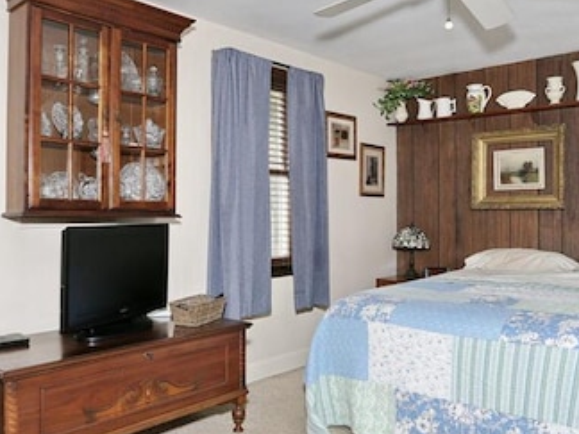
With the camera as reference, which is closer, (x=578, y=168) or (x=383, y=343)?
(x=383, y=343)

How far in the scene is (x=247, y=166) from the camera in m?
4.22

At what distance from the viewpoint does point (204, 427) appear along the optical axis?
3.47 meters

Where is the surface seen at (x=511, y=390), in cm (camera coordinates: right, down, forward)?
(99, 77, 261)

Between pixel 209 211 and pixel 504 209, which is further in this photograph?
pixel 504 209

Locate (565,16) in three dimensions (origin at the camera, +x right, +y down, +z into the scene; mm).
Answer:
(1849, -1340, 3905)

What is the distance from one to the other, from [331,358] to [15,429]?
1574mm

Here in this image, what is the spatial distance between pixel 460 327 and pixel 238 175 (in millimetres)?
1985

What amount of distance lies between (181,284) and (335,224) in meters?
1.71

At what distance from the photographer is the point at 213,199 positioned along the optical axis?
411cm

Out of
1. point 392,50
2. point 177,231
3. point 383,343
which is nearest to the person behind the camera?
point 383,343

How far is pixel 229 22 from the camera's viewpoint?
13.6 ft

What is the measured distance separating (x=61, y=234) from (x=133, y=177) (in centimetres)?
51

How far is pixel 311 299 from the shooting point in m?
4.81

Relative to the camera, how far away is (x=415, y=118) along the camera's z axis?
5698mm

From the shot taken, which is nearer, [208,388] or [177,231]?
[208,388]

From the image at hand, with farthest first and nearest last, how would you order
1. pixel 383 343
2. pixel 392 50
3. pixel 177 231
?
pixel 392 50, pixel 177 231, pixel 383 343

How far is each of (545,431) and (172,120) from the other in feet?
8.33

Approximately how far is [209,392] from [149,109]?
5.46ft

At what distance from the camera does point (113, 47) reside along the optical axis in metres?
3.18

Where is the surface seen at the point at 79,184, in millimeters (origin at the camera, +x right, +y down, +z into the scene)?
(-1103, -169, 3094)

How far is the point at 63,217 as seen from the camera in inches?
121

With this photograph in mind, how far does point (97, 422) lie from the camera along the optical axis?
2.77 metres
